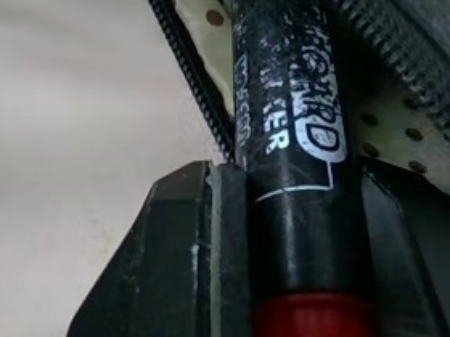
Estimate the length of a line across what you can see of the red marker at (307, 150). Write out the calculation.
Physical span ≈ 1.7 cm
Edge pixels: (237, 157), (349, 147)
Span in the image = sqrt((349 - 237)^2 + (157 - 147)^2) = 112 px
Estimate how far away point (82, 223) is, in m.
0.186
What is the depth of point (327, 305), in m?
0.075
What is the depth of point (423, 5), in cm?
8.4
